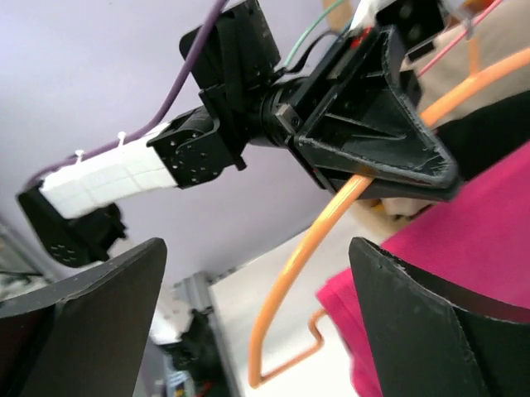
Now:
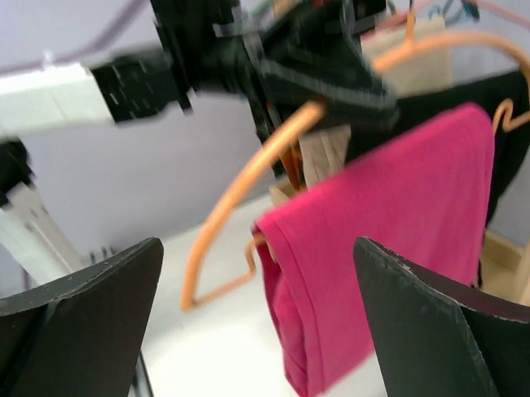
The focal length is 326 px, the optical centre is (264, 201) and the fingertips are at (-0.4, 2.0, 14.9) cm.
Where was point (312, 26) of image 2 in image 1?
[351, 71]
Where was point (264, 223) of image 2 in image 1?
[324, 294]
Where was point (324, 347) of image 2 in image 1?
out of view
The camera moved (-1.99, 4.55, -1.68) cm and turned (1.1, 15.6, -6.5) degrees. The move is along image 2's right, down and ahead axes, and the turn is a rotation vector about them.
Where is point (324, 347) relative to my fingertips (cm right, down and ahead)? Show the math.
Same point in image 1: out of view, so can't triangulate
Depth ≈ 26.7 cm
Right of the camera = (x - centre x) × depth / focal length = (324 - 264) × 26.7 / 326 = 4.9 cm
Down from the camera = (y - centre y) × depth / focal length = (347 - 201) × 26.7 / 326 = 12.0 cm
Offset = (right, down, depth) - fingertips = (4.9, 12.0, 26.7) - (-0.4, 2.0, 14.9) = (5.3, 10.0, 11.8) cm
Between the fingers? no
